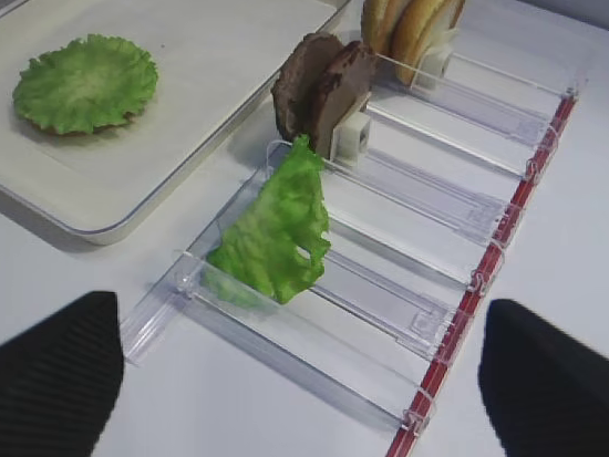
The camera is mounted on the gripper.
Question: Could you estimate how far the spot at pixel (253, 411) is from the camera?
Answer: 12.7 inches

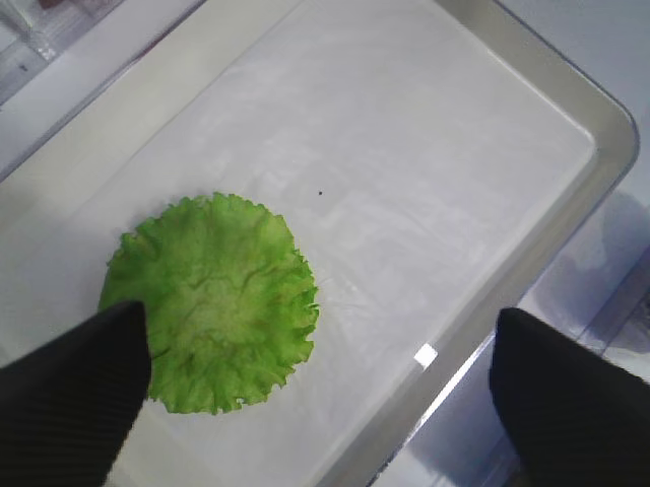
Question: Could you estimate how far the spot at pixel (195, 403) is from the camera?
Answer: 10.0 inches

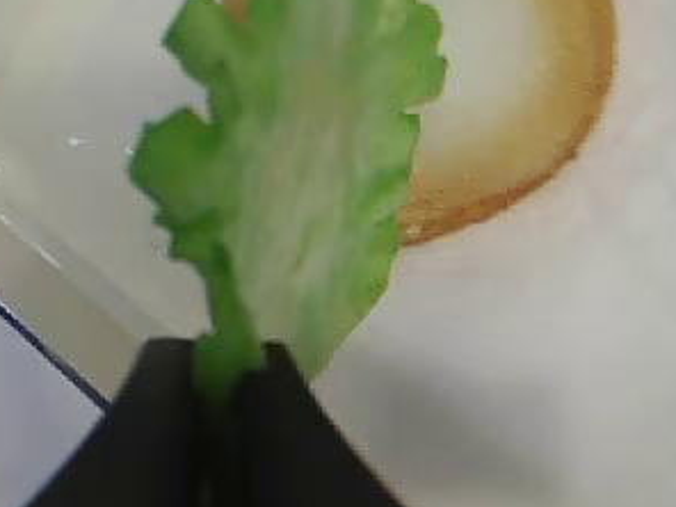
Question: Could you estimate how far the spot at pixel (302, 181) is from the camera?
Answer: 5.2 inches

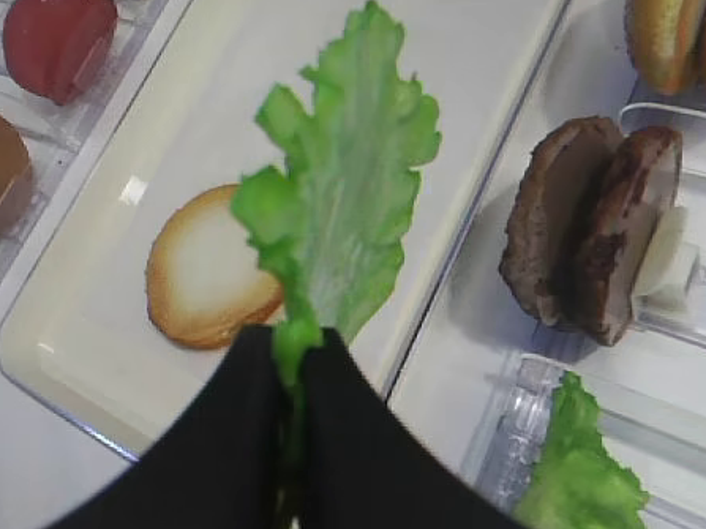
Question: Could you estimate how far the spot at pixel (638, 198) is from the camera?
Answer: 11.2 inches

